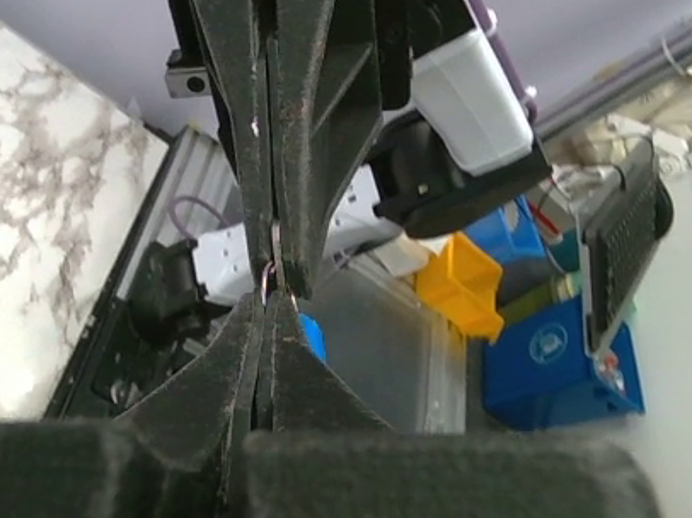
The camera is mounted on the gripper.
**Question:** distance from camera to the spot at pixel 534,295?
1: 273 cm
2: 140 cm
**Answer:** 1

**Question:** How far does the spot at pixel 261,55 lie from the point of view of this shot?
1: 32 cm
2: 16 cm
**Answer:** 2

**Question:** Please report the distance between the lens and the spot at pixel 86,319.
1: 69 cm
2: 33 cm
**Answer:** 1

**Question:** what is distance between the spot at pixel 311,186 and the spot at pixel 311,69
**Answer:** 3 cm.

**Question:** The spot at pixel 311,69 is how far from the camera?
1: 15 cm
2: 7 cm
3: 11 cm
**Answer:** 1

**Question:** Depth check: is the spot at pixel 70,67 in front of the spot at pixel 311,186 from the camera's point of view?
1: No
2: Yes
**Answer:** 1

**Question:** Let me know the depth of the spot at pixel 48,166.
1: 73 cm
2: 139 cm
3: 265 cm
**Answer:** 1

**Question:** If you measured straight from the spot at pixel 70,67 to the spot at pixel 534,295 with a ruler, what would you get?
1: 223 cm
2: 477 cm
**Answer:** 1

